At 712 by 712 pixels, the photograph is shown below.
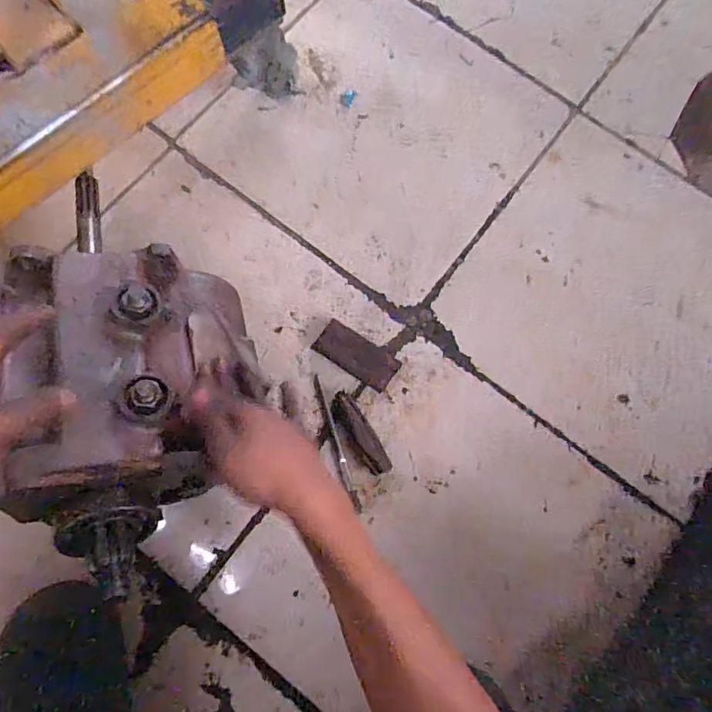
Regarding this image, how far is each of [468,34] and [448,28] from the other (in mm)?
31

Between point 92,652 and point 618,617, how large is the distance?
557mm

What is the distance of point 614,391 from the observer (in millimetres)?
608

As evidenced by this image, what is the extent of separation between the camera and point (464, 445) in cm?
59.0

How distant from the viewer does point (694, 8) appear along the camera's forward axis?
71.7cm

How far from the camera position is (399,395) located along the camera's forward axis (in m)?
0.61

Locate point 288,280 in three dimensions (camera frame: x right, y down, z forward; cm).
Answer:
(-8.6, -9.5, 63.5)

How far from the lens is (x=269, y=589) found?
1.822ft

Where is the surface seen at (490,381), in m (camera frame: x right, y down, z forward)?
(0.167, 0.032, 0.619)

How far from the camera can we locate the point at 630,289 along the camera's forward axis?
2.080 ft

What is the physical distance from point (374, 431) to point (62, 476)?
325 mm

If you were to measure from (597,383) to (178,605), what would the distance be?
54.6cm

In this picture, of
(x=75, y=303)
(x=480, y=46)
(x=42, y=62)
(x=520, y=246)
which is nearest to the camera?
(x=75, y=303)

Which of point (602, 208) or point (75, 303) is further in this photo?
point (602, 208)

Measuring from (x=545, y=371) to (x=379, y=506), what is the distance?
10.15 inches

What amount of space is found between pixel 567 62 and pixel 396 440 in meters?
0.59

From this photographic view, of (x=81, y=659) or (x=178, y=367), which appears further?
(x=81, y=659)

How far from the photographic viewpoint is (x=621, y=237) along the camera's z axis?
660mm

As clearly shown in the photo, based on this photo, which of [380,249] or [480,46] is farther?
[480,46]

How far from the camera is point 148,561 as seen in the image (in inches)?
21.65

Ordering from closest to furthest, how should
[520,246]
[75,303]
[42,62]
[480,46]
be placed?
[75,303]
[42,62]
[520,246]
[480,46]

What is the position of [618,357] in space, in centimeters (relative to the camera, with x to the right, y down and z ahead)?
(31.8, 0.1, 60.7)

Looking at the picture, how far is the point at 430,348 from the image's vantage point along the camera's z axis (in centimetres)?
62.3
